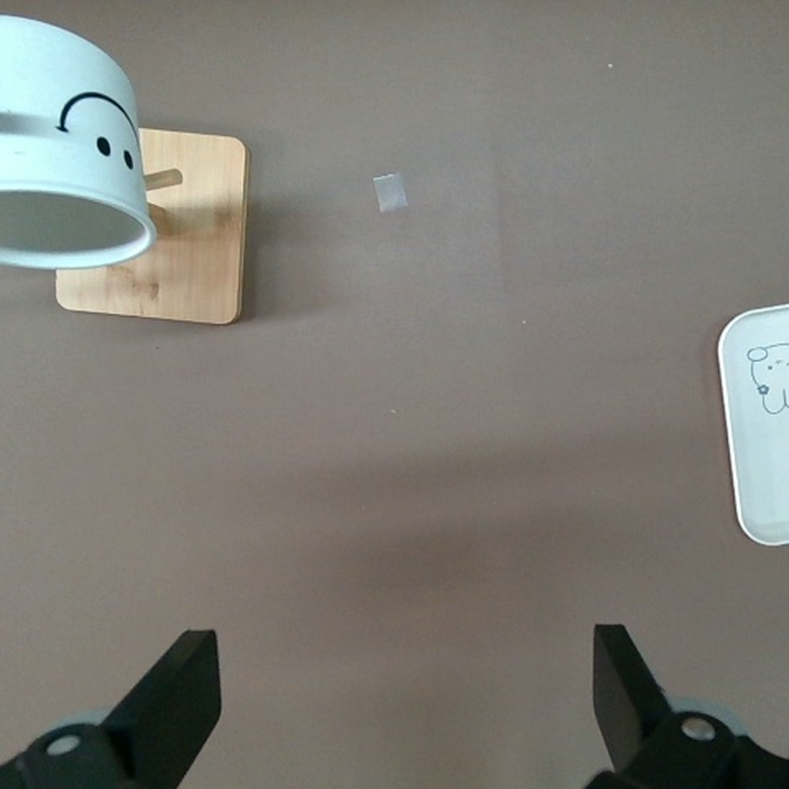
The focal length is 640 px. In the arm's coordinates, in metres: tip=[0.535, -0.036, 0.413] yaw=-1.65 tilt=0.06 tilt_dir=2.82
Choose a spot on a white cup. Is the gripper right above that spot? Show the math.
White cup: at (41, 189)
Where the gripper would land: (446, 401)
Error right in the picture ≈ -0.164 m
Error up in the picture ≈ 0.138 m
Picture right, in the arm's axes = (cos(yaw), sin(yaw)) = (cos(-1.65), sin(-1.65)) = (-0.079, -0.997)
Picture up, in the arm's axes = (-sin(yaw), cos(yaw)) = (0.997, -0.079)
Move = error right * picture right + error up * picture up = -0.164 * (-0.079, -0.997) + 0.138 * (0.997, -0.079) = (0.151, 0.153) m
Target = tip + move = (0.535, -0.036) + (0.151, 0.153) = (0.686, 0.117) m
Distance to move = sqrt(0.151^2 + 0.153^2) = 0.215 m
Lined up (within 0.02 m)? 0.215 >= 0.02, so no
